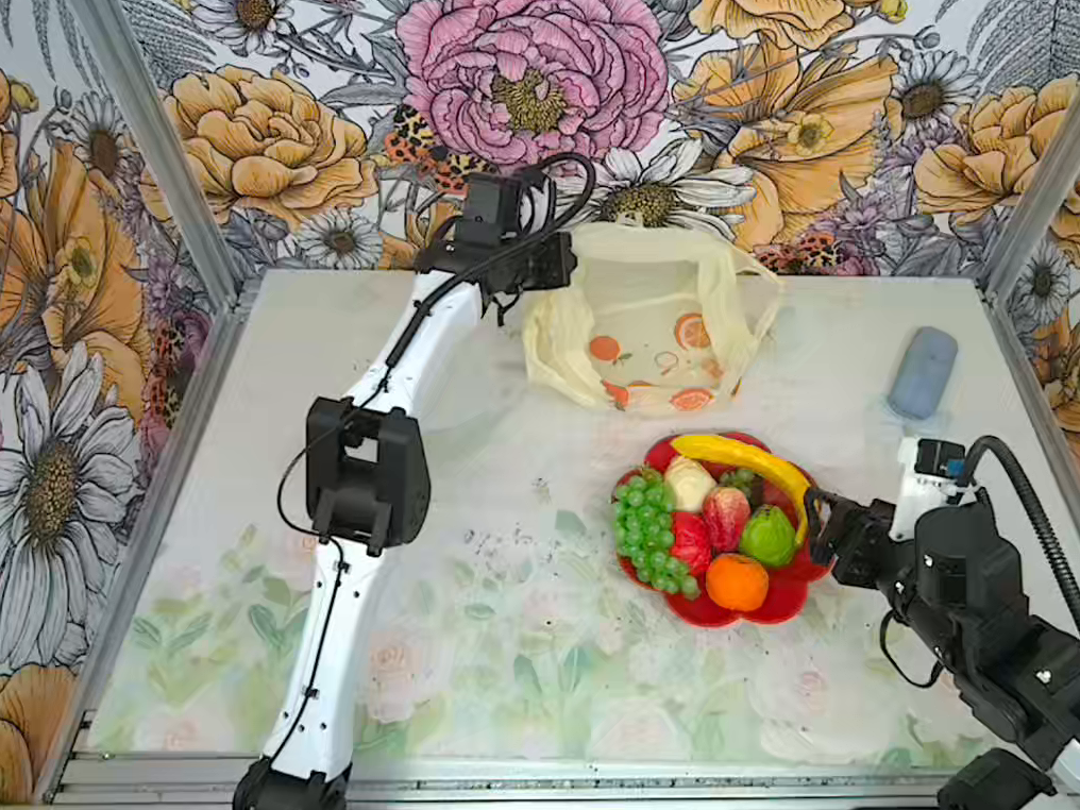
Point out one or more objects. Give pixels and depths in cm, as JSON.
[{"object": "orange fake tangerine", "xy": [735, 580], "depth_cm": 87.1}, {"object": "green fake grapes", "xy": [643, 506], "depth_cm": 88.9}, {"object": "red fake cabbage", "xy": [691, 543], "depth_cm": 89.4}, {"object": "grey fabric glasses case", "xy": [920, 383], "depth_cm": 111.1}]
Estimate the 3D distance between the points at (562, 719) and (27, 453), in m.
0.613
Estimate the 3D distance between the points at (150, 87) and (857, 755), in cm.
111.7
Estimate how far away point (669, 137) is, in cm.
108.5
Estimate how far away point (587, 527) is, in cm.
97.6
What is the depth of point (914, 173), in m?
1.130
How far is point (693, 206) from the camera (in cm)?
117.9
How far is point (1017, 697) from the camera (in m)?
0.553
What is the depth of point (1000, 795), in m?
0.660
